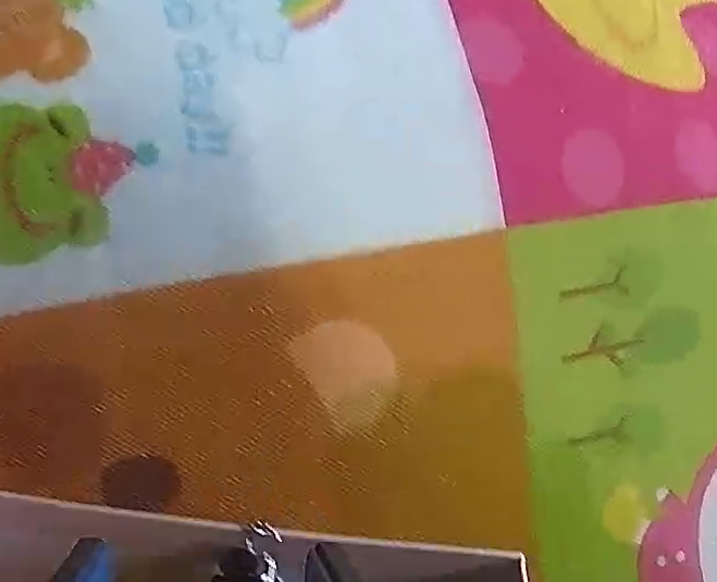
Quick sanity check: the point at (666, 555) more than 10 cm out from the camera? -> yes
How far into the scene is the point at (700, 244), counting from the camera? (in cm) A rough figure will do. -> 26 cm
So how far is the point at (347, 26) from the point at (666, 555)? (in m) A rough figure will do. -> 0.20 m
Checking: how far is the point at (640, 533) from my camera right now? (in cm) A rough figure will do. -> 26 cm
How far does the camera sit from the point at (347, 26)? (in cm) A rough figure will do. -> 24 cm
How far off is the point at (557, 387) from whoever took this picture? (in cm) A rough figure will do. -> 25 cm
